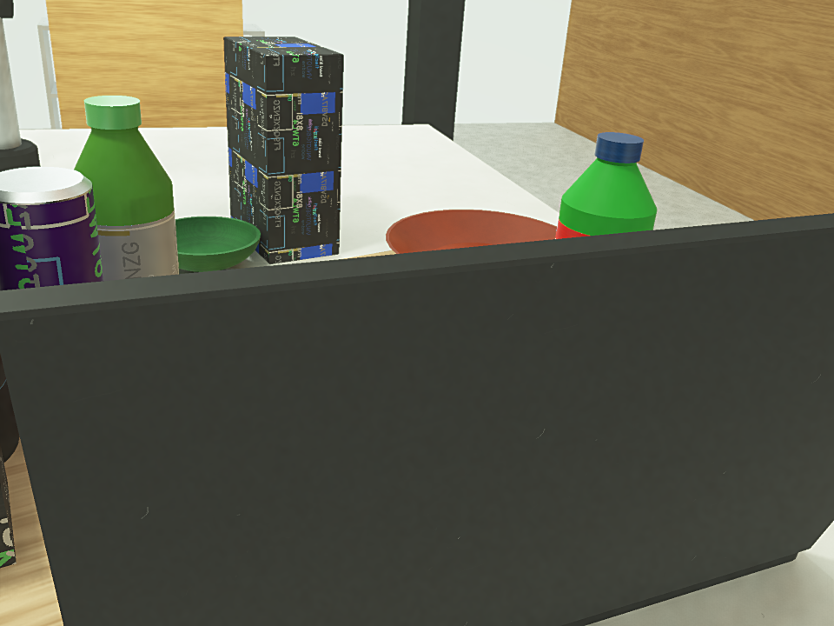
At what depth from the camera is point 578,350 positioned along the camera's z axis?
0.204 metres

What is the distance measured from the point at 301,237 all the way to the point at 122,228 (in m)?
0.224

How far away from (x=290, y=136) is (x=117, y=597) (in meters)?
0.477

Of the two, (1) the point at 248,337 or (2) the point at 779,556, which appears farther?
(2) the point at 779,556

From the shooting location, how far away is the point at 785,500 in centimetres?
32.6

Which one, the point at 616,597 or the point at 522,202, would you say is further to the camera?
the point at 522,202

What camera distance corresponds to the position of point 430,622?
279mm

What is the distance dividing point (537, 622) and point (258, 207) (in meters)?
0.447

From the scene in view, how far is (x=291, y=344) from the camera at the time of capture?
0.542ft

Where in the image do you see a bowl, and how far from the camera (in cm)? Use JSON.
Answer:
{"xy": [214, 241], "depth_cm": 68.7}

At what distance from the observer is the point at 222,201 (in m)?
0.806

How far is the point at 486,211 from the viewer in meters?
0.757

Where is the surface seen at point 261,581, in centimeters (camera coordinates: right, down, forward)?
(-4.3, 7.5, 22.1)

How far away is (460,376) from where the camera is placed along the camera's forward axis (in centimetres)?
19.3

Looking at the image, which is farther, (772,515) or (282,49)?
(282,49)

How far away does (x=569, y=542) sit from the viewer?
277 millimetres

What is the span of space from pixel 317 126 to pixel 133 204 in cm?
21.8

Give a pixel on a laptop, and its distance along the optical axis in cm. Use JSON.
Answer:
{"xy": [432, 429], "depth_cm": 20.3}

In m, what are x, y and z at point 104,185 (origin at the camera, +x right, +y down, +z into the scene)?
(-0.177, -0.072, 0.450)
